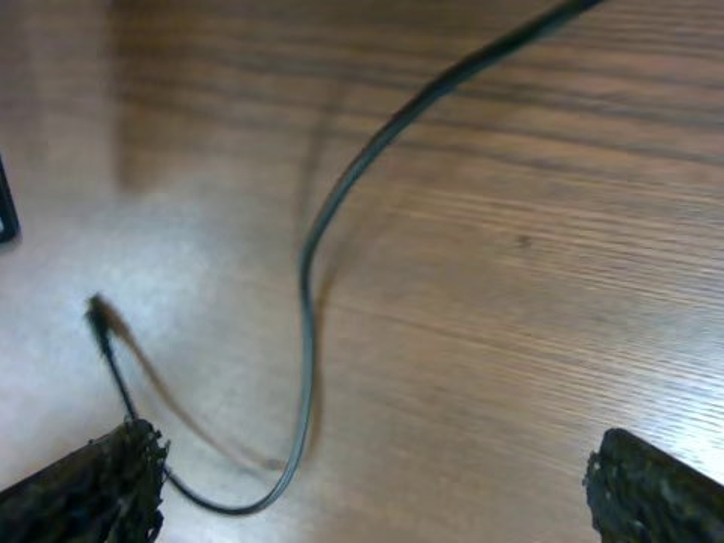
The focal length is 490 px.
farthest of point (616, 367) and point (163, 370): point (163, 370)
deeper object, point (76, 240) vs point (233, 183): point (76, 240)
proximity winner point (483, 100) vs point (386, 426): point (483, 100)
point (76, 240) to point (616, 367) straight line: 25.8 cm
